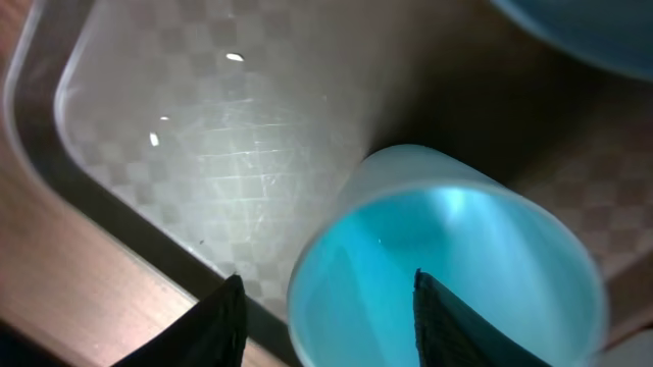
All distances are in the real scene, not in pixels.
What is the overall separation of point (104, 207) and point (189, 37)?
10.7 cm

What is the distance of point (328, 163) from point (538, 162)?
95 mm

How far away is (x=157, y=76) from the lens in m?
0.16

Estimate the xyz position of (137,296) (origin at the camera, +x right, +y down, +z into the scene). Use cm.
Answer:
(-12.0, 7.4, 21.2)

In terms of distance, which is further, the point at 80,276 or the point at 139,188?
the point at 80,276

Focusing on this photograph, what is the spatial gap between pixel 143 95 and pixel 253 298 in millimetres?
125

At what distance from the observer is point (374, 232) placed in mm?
163

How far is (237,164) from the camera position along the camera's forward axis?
6.60 inches

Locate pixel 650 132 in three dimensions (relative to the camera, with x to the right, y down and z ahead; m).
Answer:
(0.137, -0.021, 0.137)

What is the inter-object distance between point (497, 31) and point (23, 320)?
13.46 inches

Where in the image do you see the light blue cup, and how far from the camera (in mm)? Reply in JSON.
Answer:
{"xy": [448, 254], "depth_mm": 155}

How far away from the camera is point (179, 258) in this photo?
189 mm

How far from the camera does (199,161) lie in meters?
0.17

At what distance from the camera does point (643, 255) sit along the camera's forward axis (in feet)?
0.51

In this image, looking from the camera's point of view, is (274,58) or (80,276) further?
(80,276)

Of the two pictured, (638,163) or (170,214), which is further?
(170,214)

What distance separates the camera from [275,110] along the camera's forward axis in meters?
0.16

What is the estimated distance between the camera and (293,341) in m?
0.09

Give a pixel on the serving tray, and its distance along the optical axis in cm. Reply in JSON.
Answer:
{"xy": [204, 133], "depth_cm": 16.4}
